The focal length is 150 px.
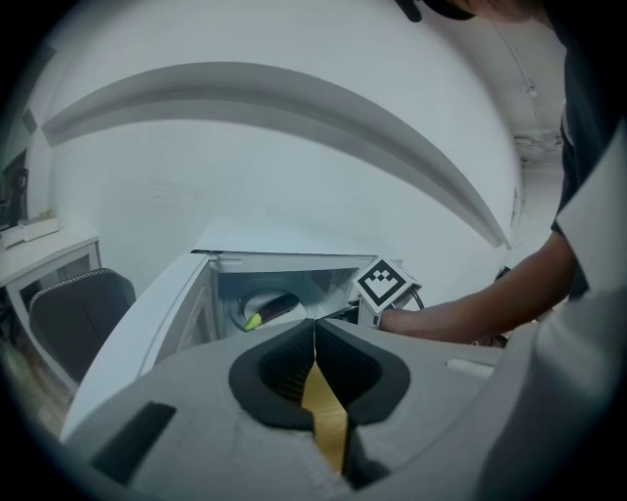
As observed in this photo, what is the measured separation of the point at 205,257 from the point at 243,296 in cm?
30.2

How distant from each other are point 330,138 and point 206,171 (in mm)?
496

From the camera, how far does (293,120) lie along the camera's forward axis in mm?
458

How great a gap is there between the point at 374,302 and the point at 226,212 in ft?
1.834

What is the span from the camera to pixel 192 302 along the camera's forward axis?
99 mm

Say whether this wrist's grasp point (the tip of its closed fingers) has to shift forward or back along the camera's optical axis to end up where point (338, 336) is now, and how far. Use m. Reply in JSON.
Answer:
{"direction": "back", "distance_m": 0.031}

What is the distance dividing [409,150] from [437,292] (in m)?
1.121

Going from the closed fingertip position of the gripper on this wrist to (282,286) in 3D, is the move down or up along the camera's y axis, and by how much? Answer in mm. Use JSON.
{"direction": "down", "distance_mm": 78}

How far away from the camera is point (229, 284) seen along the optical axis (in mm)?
422

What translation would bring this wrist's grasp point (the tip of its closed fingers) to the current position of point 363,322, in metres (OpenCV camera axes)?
(0.060, 0.048, 0.075)

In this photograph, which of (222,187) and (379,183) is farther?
(379,183)

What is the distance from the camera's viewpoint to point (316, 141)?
0.503m

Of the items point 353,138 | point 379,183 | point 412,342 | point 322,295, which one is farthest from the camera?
point 379,183

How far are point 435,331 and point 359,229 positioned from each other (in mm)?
547

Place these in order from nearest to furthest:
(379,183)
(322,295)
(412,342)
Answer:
(412,342)
(322,295)
(379,183)

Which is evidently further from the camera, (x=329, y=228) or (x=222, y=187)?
(x=329, y=228)

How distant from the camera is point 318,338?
0.097 metres

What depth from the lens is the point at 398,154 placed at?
59.3 centimetres

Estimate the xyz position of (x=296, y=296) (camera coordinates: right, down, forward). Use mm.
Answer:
(-57, 154, 453)

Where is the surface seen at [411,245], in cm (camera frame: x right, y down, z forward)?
(56.8, -2.0, 77.1)

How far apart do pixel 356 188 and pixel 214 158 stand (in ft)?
1.894

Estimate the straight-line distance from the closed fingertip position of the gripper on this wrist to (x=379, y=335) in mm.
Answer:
46

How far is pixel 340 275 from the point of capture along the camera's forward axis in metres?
0.384

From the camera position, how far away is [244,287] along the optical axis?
43.6 cm

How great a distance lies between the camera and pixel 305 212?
576mm

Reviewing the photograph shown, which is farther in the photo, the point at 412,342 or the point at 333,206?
the point at 333,206

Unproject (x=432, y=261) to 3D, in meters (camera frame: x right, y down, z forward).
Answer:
(0.826, 0.092, 0.872)
